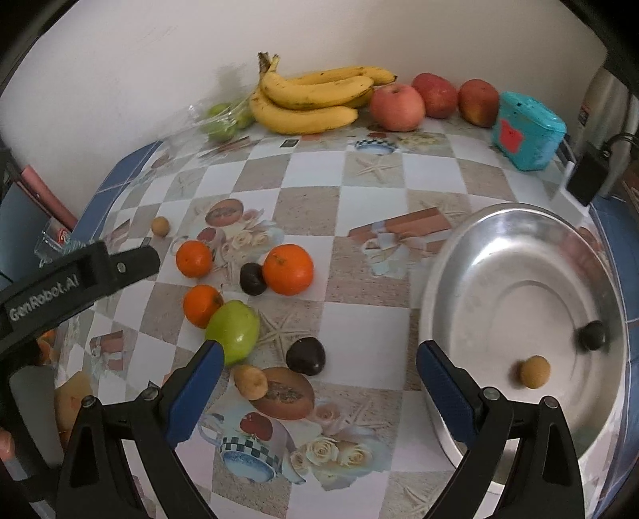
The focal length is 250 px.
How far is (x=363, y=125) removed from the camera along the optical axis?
0.294 m

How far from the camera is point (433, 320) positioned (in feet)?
0.453

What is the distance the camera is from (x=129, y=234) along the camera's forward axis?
296 mm

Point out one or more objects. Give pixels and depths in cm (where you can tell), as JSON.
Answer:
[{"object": "teal box", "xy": [527, 130]}, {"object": "apples", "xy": [395, 106], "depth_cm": 23.5}, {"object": "metal bowl", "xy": [499, 248], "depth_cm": 17.1}, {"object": "bananas", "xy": [312, 100], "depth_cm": 26.1}]

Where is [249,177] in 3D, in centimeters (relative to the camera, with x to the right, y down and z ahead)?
(-8.6, -12.0, 27.8)

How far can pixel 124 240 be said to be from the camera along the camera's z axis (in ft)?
0.962

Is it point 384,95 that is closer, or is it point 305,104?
point 384,95

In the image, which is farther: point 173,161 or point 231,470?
point 173,161

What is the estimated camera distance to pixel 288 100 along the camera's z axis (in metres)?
0.270

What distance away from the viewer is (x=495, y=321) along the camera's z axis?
0.153 meters

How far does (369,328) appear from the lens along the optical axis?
17.5cm

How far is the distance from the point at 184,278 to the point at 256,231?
0.302ft

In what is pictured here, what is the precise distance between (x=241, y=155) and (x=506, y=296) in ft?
1.175

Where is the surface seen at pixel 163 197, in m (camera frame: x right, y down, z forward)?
(-0.239, -0.119, 0.309)

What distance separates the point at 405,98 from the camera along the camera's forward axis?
0.746 feet

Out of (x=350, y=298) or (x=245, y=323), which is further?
(x=350, y=298)

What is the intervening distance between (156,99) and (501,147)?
2.240ft

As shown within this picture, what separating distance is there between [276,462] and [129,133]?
79.1cm
